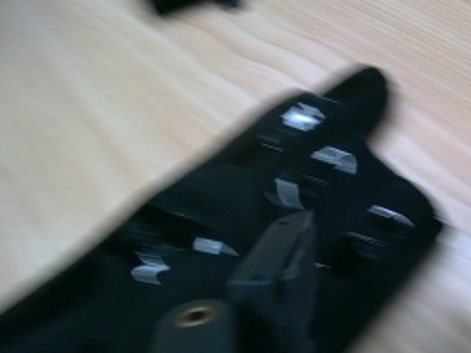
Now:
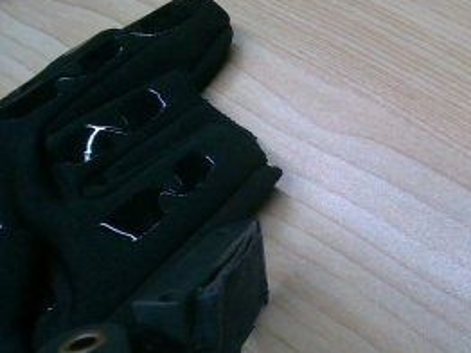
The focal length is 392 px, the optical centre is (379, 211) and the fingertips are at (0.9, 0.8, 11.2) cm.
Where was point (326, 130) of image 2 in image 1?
out of view
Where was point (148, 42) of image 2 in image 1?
[337, 107]
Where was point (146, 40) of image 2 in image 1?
[336, 106]
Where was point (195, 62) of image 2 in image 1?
[370, 124]
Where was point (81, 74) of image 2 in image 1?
[292, 133]
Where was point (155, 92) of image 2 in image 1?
[344, 151]
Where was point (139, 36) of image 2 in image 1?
[331, 102]
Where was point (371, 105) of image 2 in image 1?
out of view
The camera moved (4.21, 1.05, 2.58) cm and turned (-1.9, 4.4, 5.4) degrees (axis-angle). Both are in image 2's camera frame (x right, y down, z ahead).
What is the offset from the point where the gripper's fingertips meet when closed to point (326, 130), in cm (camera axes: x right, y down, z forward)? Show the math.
Match in image 1: out of view, so can't triangulate
Depth ≈ 12.9 cm
Right of the camera = (x - centre x) * depth / focal length = (326 - 379) * 12.9 / 392 = -1.7 cm
Down from the camera = (y - centre y) * depth / focal length = (130 - 211) * 12.9 / 392 = -2.7 cm
Offset = (right, down, depth) - fingertips = (-1.7, -2.7, 12.9) - (0.9, 0.8, 11.2) = (-2.6, -3.5, 1.7) cm
Between the fingers? no
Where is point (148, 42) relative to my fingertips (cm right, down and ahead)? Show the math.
Match in image 1: (337, 107)
Lens distortion: small
With the camera's turn undone = (337, 107) rotated by (1.9, -4.4, -5.4) degrees = (295, 98)
Disparity in x = 295 - 148 = 147 px
Pixels from centre = 295 - 379 = -84 px
Depth = (focal length * move right - pixels from centre * move ahead) / disparity = (392 * 4.21 - (-84) * 2.58) / 147 = (1650.32 - (-216.72)) / 147 = 1867.04 / 147 = 12.7 cm
Right of the camera ≈ -7.6 cm
Down from the camera ≈ -5.6 cm
Offset = (right, down, depth) - fingertips = (-7.6, -5.6, 12.7) - (0.9, 0.8, 11.2) = (-8.5, -6.4, 1.5) cm
Between the fingers? no
